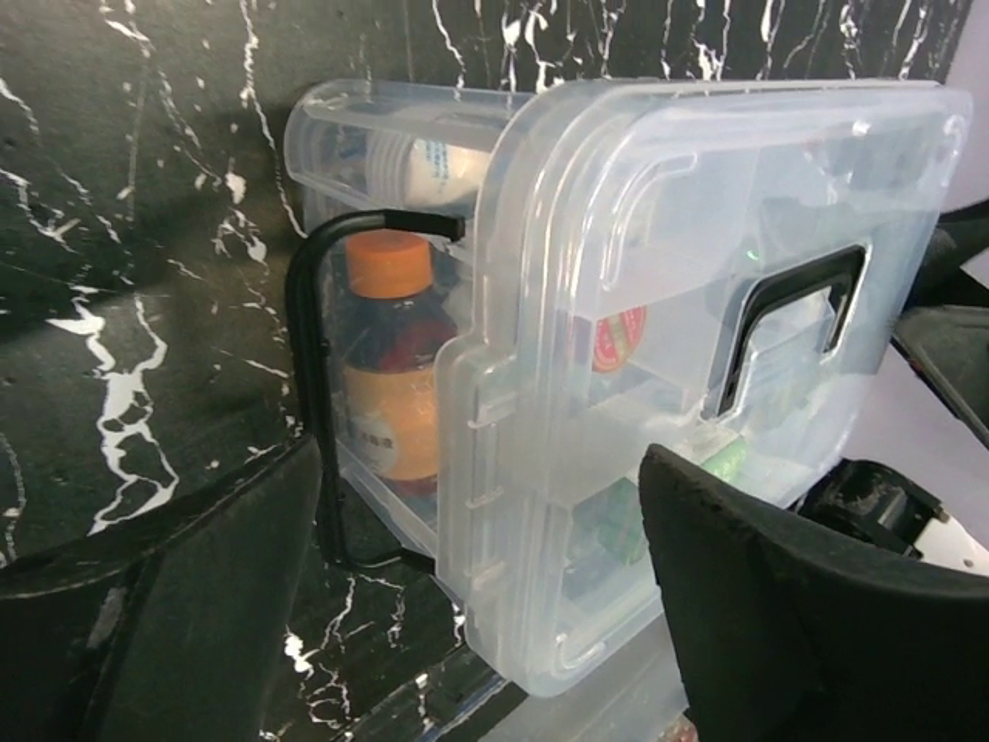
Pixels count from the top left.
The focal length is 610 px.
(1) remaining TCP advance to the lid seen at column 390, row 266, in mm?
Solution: Approx. 69 mm
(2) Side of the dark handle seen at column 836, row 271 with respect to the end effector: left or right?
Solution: Right
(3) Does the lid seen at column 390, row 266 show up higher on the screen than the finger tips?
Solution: Yes
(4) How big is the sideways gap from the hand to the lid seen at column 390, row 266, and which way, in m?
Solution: Left 0.028 m
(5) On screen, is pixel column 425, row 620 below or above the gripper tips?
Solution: Below
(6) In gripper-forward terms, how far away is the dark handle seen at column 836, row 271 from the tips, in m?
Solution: Approx. 0.065 m
